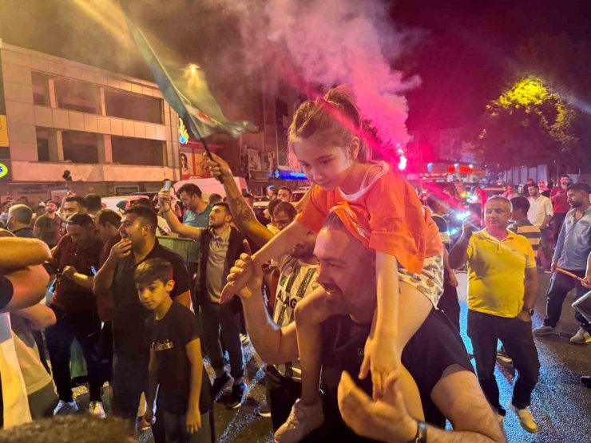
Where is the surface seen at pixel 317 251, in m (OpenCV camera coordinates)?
(0.09, 0.12, 1.55)

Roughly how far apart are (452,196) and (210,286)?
9.44 meters

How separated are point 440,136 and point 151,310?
57.3 m

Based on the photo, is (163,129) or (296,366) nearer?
(296,366)

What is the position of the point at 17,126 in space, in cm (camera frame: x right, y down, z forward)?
(-1633, -559, 2341)

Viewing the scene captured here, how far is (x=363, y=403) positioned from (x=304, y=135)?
1036 mm

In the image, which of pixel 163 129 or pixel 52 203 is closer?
pixel 52 203

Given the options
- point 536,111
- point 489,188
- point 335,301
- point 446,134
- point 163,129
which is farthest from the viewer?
point 446,134

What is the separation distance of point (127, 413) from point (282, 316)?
1.67 meters

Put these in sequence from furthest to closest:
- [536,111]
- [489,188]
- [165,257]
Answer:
[536,111] > [489,188] > [165,257]

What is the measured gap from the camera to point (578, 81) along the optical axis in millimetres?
20000

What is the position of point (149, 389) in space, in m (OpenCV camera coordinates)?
(-1.15, 1.32, 3.14)

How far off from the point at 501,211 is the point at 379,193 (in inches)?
120

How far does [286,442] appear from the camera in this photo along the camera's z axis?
1.85 metres

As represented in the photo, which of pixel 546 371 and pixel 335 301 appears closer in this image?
pixel 335 301

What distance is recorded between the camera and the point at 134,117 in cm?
3250

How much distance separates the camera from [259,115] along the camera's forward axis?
4488cm

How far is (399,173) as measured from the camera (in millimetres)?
1849

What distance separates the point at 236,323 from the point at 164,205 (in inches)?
77.3

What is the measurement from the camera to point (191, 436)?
2896mm

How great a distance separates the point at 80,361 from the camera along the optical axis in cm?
480

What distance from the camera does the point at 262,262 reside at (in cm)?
196

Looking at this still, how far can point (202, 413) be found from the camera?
2.99 metres
